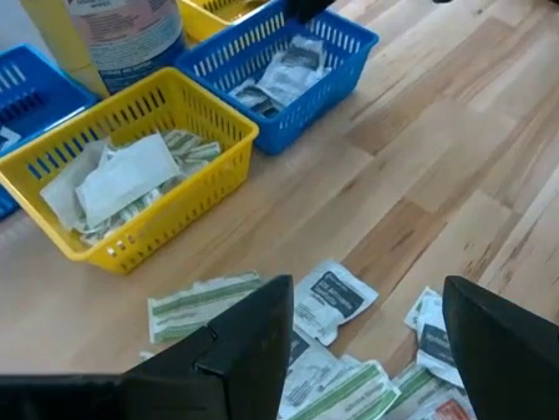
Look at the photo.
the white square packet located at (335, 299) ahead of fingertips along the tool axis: 6 in.
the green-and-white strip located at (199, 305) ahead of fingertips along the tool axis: 6 in.
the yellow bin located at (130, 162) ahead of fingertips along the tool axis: 7 in.
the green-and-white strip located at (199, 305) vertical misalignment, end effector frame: 4 in down.
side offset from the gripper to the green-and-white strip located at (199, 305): 4 in to the left.
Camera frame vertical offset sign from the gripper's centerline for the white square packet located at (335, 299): Down.
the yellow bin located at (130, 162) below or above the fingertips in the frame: Above.
